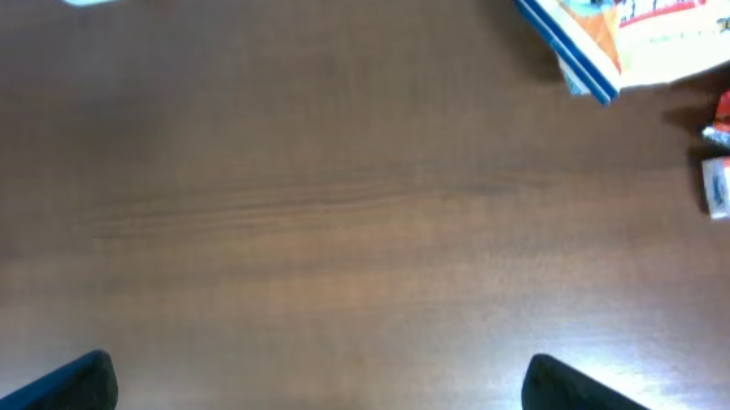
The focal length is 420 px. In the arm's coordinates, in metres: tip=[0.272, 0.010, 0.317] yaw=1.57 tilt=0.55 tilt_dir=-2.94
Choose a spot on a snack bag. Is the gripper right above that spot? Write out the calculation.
Snack bag: pixel (634, 36)
Going straight down, the gripper lands at: (359, 291)
Gap right in the picture ≈ 0.247 m
Gap up in the picture ≈ 0.229 m
Picture right, in the arm's axes = (cos(yaw), sin(yaw)) = (cos(1.57), sin(1.57)) = (0.001, 1.000)
Picture up, in the arm's axes = (-sin(yaw), cos(yaw)) = (-1.000, 0.001)
Move = gap right * picture right + gap up * picture up = 0.247 * (0.001, 1.000) + 0.229 * (-1.000, 0.001) = (-0.229, 0.247) m
New position = tip + move = (0.272, 0.010) + (-0.229, 0.247) = (0.043, 0.257) m
Length of the move = sqrt((-0.229)^2 + 0.247^2) = 0.337 m
Lined up (within 0.02 m)? 0.337 >= 0.02, so no
